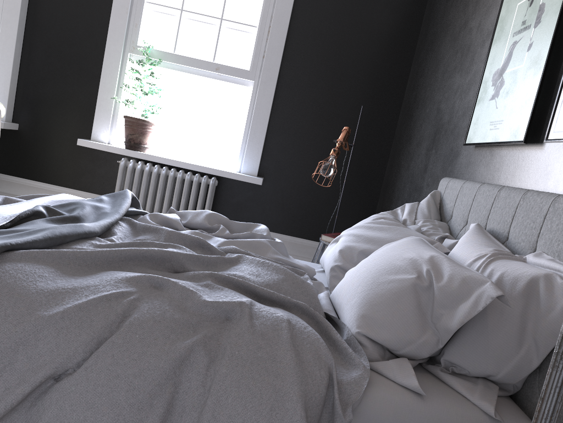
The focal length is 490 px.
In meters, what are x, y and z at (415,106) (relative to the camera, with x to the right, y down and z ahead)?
(1.31, -1.12, 4.76)

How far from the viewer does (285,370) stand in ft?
4.77

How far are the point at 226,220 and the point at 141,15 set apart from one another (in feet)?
11.3

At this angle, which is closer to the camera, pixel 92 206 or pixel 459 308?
pixel 459 308

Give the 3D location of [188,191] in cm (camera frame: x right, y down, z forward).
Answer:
(-100, -31, 522)

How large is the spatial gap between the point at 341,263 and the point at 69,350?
144cm

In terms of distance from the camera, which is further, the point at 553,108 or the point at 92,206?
the point at 92,206

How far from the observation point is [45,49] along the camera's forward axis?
5282 mm

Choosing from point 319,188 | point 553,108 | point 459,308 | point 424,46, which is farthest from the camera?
point 319,188

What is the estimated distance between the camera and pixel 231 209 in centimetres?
552

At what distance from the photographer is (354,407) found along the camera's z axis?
1463 millimetres

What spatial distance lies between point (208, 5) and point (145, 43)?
78 centimetres

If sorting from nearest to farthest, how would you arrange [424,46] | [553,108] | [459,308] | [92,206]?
[459,308] → [553,108] → [92,206] → [424,46]

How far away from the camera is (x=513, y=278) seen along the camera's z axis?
166 cm

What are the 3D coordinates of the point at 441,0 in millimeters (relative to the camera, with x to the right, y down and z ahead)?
(1526, -2102, 4657)

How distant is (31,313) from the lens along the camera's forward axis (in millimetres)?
1448

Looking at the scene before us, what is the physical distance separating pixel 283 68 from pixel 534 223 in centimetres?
393

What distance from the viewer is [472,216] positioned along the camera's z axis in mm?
2466

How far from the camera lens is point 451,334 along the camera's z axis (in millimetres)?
1608

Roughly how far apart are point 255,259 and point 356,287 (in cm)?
51

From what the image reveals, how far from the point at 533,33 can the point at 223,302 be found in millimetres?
2117

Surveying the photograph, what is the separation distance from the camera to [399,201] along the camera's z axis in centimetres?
458

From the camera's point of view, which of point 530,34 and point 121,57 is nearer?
point 530,34
